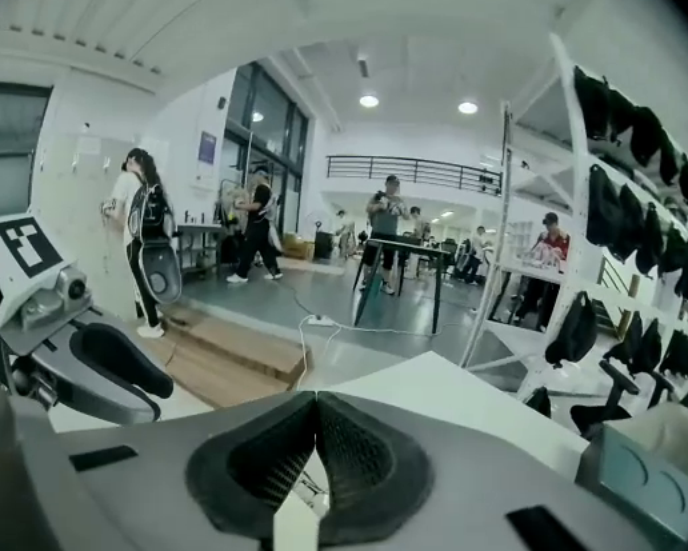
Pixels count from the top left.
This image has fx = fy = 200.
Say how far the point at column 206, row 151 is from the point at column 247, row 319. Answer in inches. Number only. 108.2
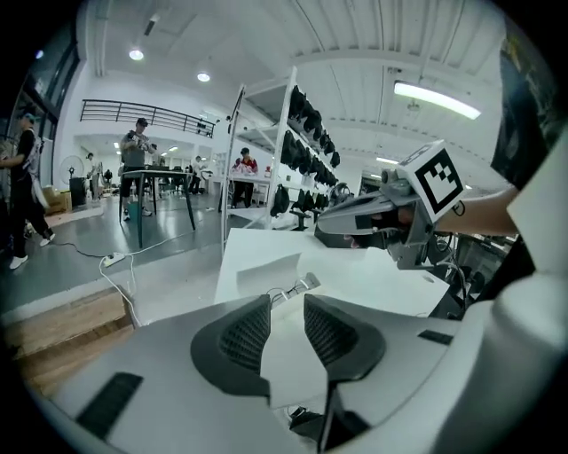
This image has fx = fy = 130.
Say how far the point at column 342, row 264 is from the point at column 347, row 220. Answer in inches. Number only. 12.7
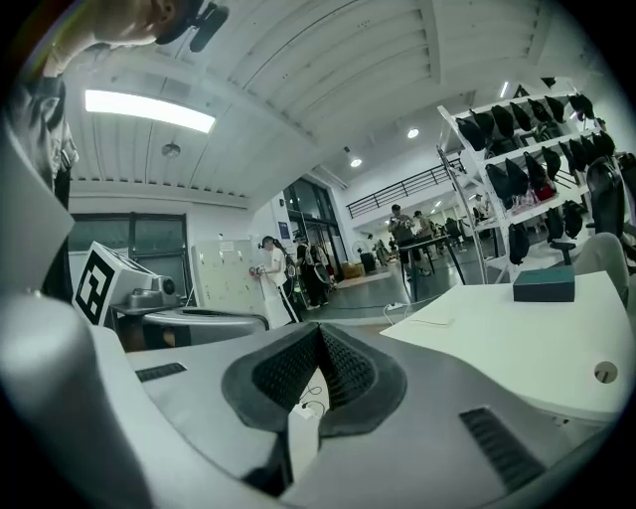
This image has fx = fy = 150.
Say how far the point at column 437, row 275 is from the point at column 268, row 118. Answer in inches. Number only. 147.1
